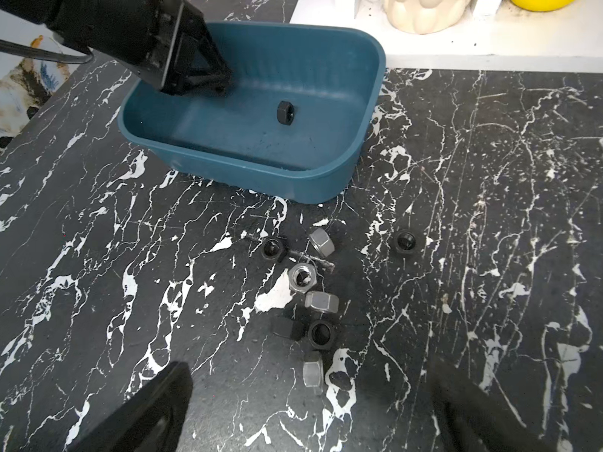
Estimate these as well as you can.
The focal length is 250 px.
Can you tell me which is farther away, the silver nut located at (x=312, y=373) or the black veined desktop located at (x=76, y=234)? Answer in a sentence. Checking the silver nut located at (x=312, y=373) against the black veined desktop located at (x=76, y=234), the farther from the camera turns out to be the black veined desktop.
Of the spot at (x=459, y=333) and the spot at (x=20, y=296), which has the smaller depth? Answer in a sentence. Comparing how far the spot at (x=459, y=333) and the spot at (x=20, y=296) are from the camera, the nearer is the spot at (x=459, y=333).
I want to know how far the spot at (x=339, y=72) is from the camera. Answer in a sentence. The depth of the spot at (x=339, y=72) is 28.6 cm.
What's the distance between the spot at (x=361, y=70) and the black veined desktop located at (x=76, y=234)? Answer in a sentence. The real-world distance between the spot at (x=361, y=70) and the black veined desktop located at (x=76, y=234) is approximately 35.6 cm.
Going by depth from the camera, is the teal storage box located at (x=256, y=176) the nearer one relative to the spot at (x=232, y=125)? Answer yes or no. Yes.
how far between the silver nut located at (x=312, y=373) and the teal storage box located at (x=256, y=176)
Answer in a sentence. The estimated distance from the teal storage box located at (x=256, y=176) to the silver nut located at (x=312, y=373) is 14.6 cm.
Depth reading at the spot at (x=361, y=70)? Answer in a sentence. Measured from the camera, the spot at (x=361, y=70) is 26.5 cm away.
